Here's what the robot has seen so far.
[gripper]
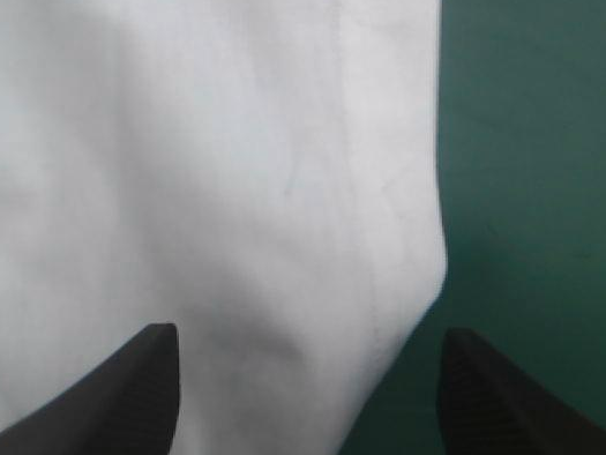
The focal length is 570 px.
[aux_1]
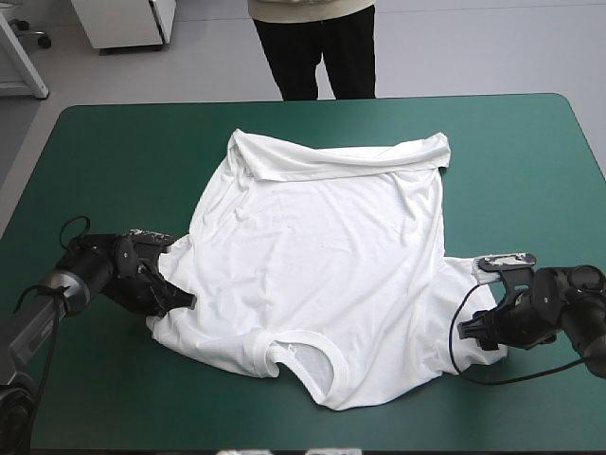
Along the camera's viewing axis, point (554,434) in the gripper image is 3 inches out.
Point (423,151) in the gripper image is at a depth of 6 inches.
